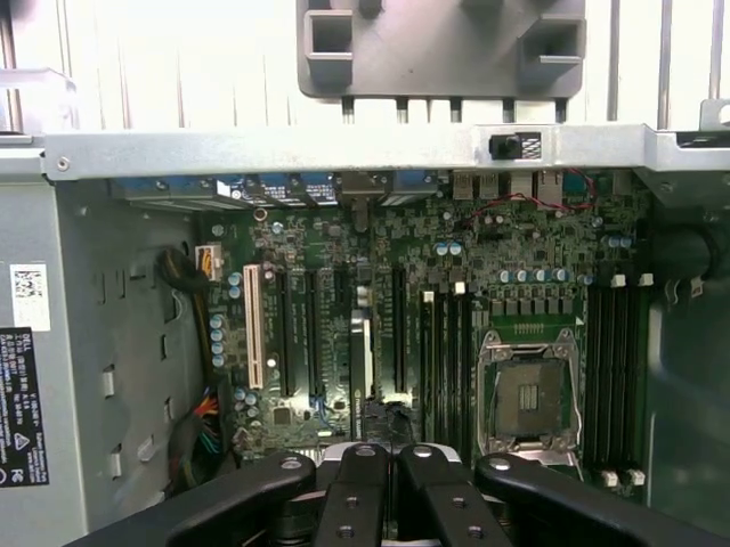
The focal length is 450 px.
Query: The gpu at column 362, row 365 and the spot at pixel column 248, row 129: distance?
Result: 14.2 cm.
Query: The spot at pixel column 683, row 368 and the spot at pixel column 372, row 228: distance?
Result: 23.4 cm.
Query: is the spot at pixel column 50, row 369 further away than 30 cm from cam
Yes or no?
Result: No.
Query: what depth is the gpu at column 362, row 365 at
Result: 25.2 cm.
